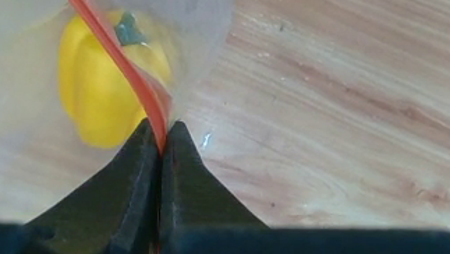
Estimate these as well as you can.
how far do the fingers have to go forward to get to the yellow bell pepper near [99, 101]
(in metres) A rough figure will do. I'd say 0.11 metres.
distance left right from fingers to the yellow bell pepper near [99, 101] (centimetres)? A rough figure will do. Roughly 5 centimetres left.
